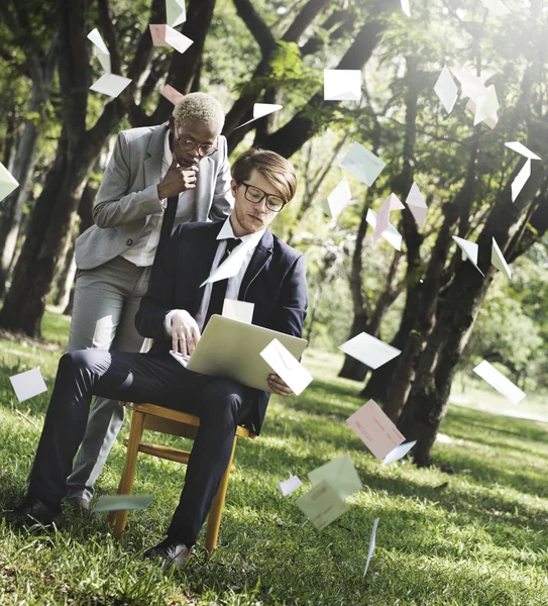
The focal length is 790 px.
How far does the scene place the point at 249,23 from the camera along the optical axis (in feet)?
30.5

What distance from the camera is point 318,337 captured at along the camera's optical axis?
57.2 m

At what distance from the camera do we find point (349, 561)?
3.65 m

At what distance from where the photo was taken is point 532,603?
11.5 ft

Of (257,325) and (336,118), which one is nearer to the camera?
(257,325)

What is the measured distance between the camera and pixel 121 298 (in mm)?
3605

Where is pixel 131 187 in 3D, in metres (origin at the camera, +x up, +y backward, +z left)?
(0.53, -3.65, 0.65)

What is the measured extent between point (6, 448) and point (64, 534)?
161 cm

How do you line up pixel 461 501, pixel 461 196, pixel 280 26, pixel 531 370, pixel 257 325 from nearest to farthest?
pixel 257 325 → pixel 461 501 → pixel 461 196 → pixel 280 26 → pixel 531 370

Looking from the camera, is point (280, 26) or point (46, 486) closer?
point (46, 486)

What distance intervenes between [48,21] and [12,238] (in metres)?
7.10

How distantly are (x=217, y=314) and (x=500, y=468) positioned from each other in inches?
276

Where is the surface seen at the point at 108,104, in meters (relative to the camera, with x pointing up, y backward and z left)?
(2.46, -9.85, 2.06)

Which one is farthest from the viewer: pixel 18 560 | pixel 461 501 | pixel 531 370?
pixel 531 370

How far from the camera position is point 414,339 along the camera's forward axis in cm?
898

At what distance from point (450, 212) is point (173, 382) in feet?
25.2

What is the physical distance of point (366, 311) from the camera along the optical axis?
18844mm

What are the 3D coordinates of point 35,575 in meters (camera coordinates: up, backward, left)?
(-0.87, -2.53, 0.76)

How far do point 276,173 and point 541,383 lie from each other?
6416 centimetres

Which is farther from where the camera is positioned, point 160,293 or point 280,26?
point 280,26

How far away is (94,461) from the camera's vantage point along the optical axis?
363 centimetres

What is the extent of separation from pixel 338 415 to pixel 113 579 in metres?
8.39

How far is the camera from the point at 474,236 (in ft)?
46.8
